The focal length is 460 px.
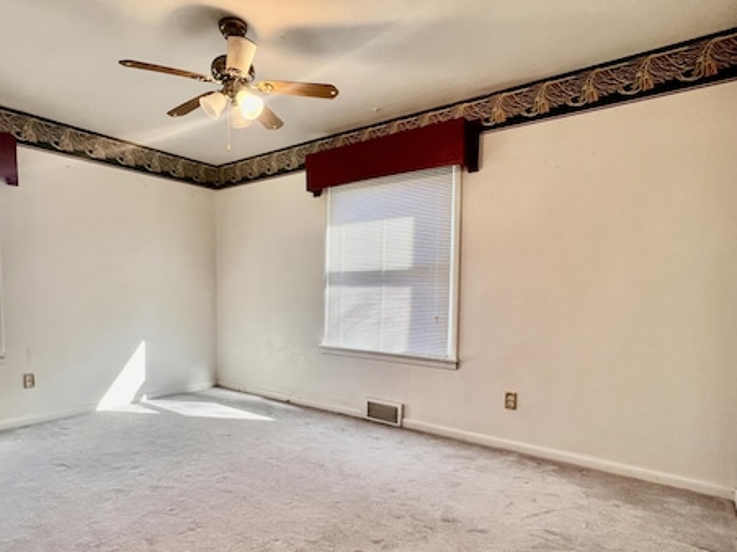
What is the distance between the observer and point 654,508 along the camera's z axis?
240cm

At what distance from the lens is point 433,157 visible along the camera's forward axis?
3504 mm

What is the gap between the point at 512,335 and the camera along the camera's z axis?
325 cm

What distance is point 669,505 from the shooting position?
245 centimetres

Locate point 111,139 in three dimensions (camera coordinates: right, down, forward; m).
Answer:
(-2.33, -1.22, 4.12)

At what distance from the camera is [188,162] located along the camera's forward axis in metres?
4.83

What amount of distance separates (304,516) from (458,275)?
201cm

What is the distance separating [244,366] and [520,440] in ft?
9.57

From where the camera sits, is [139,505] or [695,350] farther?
[695,350]

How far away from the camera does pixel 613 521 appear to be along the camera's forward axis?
2245mm

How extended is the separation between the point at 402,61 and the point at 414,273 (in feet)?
4.90

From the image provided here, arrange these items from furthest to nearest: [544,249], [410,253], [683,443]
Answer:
1. [410,253]
2. [544,249]
3. [683,443]

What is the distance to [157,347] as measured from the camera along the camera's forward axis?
446 centimetres

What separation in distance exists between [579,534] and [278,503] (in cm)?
144

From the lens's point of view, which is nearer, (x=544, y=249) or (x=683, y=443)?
(x=683, y=443)

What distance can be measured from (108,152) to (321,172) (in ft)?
6.32

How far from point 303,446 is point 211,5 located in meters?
2.67

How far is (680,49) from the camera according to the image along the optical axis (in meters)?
2.82

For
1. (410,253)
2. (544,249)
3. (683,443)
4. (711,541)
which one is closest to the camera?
(711,541)

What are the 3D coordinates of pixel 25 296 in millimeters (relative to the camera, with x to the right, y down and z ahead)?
(-2738, 165, 3461)

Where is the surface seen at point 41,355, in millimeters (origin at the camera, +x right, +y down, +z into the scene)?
(-2686, 651, 3535)

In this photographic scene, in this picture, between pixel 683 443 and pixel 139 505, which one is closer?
pixel 139 505

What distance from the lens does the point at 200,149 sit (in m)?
4.51
